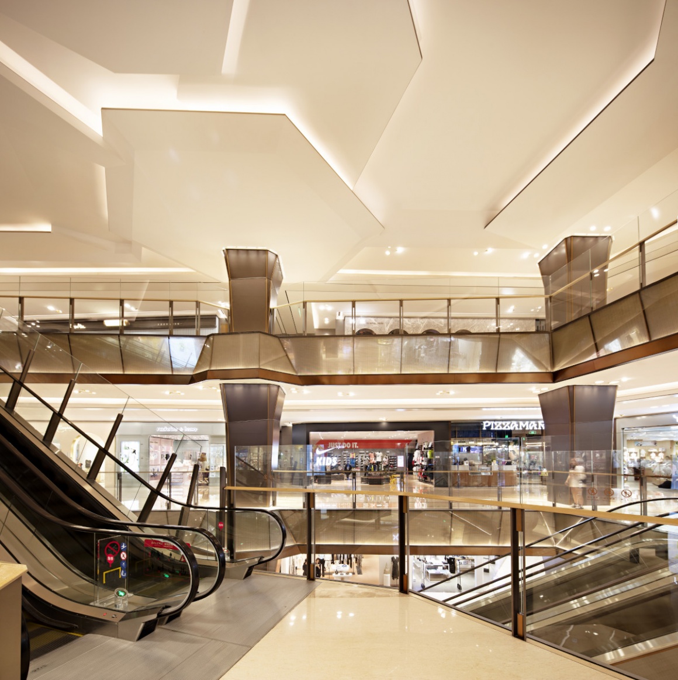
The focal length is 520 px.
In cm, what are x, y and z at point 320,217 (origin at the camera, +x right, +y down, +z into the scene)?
(-44, -296, 1259)

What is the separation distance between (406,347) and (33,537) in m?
11.1

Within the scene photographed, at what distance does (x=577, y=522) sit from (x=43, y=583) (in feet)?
13.9

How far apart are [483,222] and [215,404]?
11918 millimetres

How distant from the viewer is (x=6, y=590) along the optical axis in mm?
2000

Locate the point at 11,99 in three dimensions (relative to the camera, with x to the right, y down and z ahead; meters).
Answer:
(-5.13, -3.78, 8.19)

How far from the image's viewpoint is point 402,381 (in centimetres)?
1452

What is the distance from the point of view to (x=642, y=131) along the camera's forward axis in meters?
9.60

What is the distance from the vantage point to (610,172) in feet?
36.8

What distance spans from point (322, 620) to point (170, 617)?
53.3 inches

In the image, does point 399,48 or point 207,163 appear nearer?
point 399,48

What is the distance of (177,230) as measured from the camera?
43.8ft

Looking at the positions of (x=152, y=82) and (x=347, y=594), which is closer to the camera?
(x=347, y=594)

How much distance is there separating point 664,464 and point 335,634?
4265mm

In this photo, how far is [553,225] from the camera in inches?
558

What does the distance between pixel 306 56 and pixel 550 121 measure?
476 cm

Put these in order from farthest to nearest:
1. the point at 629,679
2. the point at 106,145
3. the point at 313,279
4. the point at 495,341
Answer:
the point at 313,279 > the point at 495,341 > the point at 106,145 > the point at 629,679

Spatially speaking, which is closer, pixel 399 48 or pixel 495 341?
pixel 399 48

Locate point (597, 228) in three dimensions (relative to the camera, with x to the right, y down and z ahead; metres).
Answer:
(7.28, -3.14, 14.73)

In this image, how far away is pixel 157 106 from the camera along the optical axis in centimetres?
888

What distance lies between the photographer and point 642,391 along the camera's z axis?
16.2m

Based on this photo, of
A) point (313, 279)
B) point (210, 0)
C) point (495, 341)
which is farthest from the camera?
point (313, 279)

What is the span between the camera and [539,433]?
24.7 m
